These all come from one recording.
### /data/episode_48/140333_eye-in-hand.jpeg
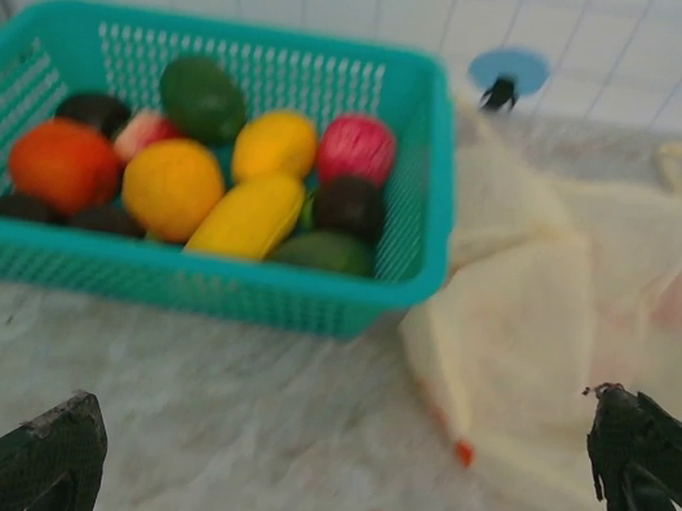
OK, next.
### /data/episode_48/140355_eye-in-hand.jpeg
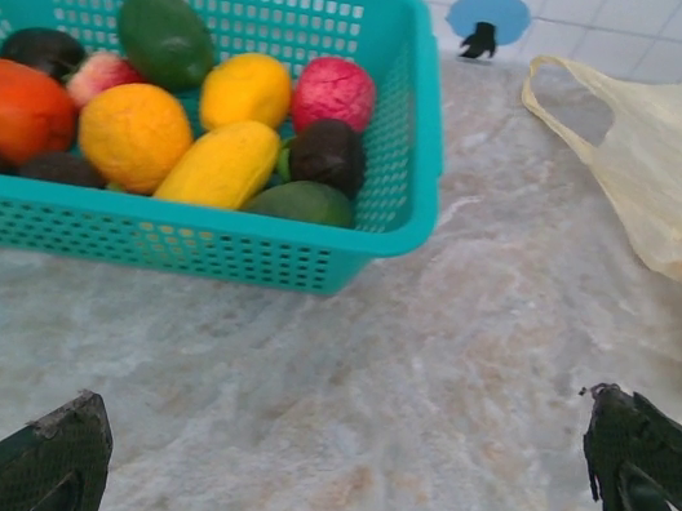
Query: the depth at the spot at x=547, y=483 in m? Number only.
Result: 0.292
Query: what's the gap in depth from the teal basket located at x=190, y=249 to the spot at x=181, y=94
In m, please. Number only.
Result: 0.105
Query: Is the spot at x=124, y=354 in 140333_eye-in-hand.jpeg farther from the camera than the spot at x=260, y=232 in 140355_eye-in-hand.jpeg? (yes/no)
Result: Yes.
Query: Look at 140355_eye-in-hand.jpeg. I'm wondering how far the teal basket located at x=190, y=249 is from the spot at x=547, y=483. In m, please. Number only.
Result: 0.246
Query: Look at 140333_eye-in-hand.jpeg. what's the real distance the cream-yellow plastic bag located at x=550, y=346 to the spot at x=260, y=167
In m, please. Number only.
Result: 0.256
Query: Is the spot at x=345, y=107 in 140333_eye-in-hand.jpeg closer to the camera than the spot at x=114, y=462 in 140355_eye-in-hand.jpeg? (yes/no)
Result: No.
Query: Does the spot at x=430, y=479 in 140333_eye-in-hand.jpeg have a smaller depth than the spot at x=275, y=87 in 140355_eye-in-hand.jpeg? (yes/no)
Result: Yes.
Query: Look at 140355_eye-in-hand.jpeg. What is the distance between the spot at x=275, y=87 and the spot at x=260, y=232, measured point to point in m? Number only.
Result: 0.185
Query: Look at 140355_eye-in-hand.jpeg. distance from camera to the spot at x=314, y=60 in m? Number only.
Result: 0.391
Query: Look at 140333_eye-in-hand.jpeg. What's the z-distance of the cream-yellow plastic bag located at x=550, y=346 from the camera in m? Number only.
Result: 0.369
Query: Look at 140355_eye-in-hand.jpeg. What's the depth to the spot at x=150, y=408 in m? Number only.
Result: 0.287
